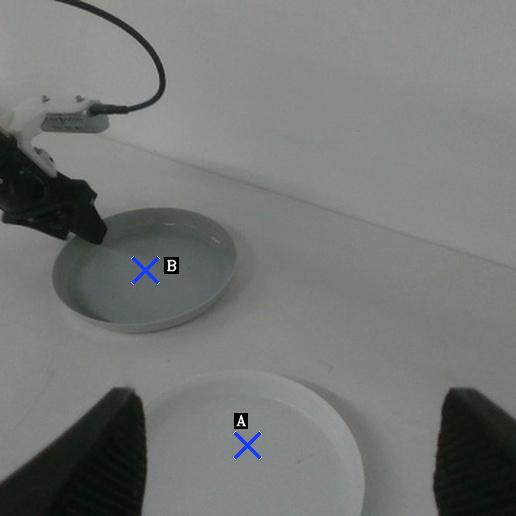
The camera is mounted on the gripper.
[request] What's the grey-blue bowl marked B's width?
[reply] about 0.182 metres
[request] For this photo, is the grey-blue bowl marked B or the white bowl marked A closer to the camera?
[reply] the white bowl
